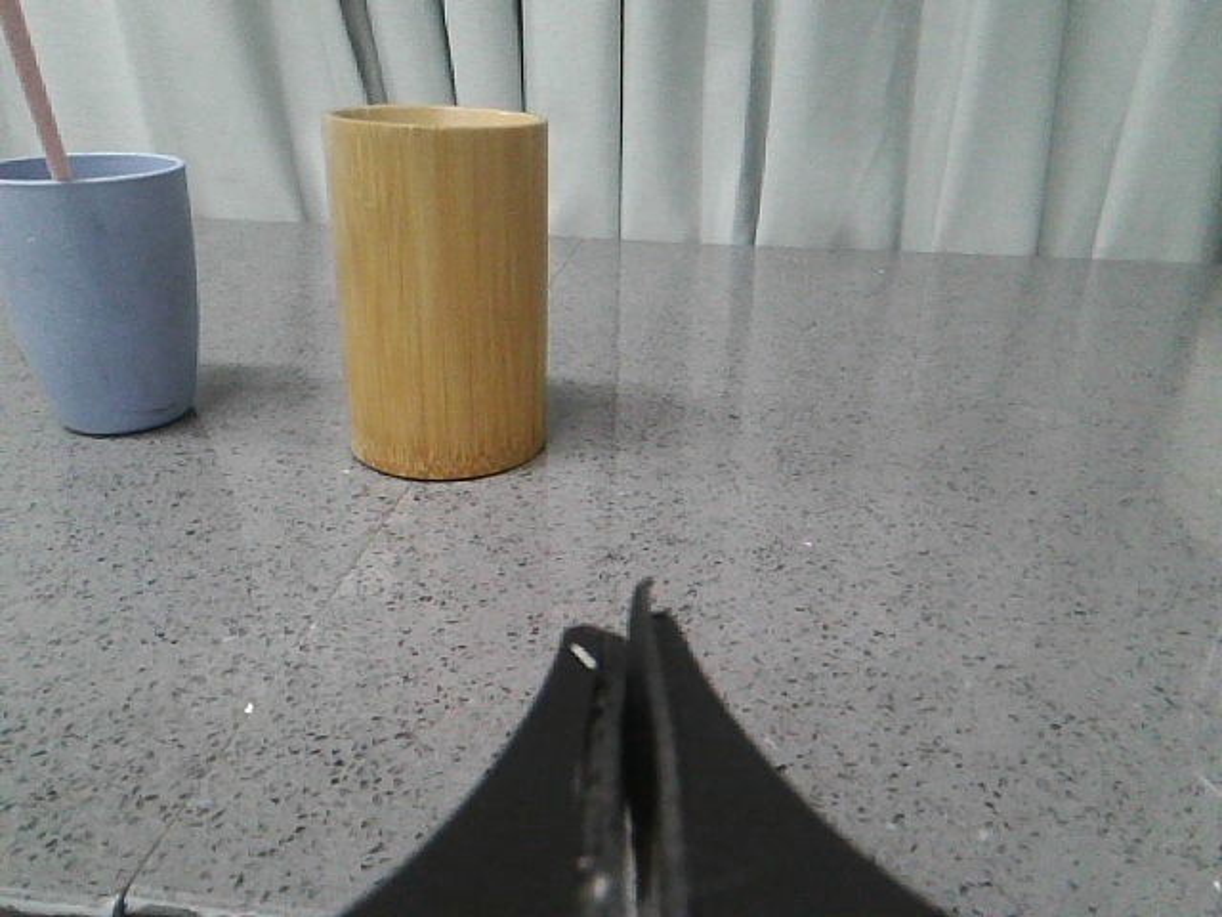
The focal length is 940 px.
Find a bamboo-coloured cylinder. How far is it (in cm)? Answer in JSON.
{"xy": [440, 190], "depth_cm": 31.6}
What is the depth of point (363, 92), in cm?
73.2
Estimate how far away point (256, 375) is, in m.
0.46
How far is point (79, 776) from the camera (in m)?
0.22
